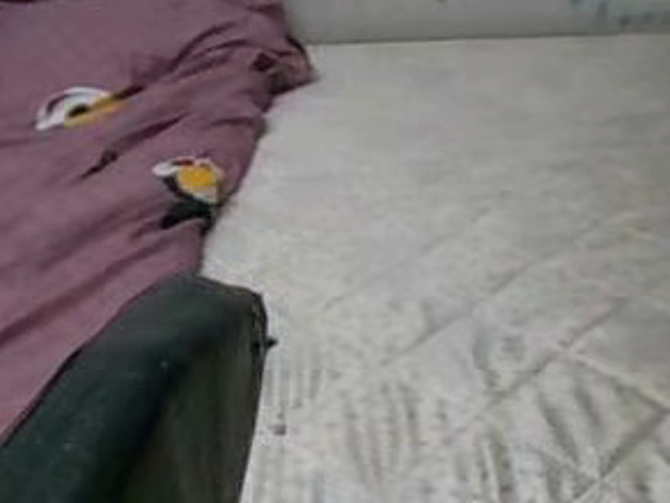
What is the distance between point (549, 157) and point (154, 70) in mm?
465

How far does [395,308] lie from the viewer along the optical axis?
75.6 cm

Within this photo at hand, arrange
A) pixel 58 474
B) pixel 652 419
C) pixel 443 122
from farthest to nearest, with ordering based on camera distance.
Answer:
pixel 443 122 > pixel 652 419 > pixel 58 474

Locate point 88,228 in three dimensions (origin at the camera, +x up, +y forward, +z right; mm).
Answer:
(20, 852, -210)

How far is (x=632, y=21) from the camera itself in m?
1.266

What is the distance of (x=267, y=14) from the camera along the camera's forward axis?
120.4 cm

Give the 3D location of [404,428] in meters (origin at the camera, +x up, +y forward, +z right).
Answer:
(-0.120, 0.637, 0.048)

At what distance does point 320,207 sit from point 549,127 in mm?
286

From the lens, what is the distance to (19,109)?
42.13 inches

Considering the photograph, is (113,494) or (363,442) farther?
(363,442)

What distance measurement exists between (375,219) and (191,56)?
1.203 ft

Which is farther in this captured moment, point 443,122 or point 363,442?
point 443,122

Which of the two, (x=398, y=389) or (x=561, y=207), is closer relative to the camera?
(x=398, y=389)

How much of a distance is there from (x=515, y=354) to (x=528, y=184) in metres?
0.268

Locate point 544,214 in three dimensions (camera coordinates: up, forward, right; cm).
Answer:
(3.4, 85.5, 19.5)

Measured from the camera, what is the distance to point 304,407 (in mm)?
669

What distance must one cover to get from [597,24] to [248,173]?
0.585m

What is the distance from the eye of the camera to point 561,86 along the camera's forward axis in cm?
111.4

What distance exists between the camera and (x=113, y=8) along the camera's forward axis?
1183 mm

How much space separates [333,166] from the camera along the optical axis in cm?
98.5

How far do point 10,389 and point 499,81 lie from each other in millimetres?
692

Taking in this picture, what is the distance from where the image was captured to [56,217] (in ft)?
2.852

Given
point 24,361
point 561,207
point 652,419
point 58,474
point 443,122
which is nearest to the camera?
point 58,474
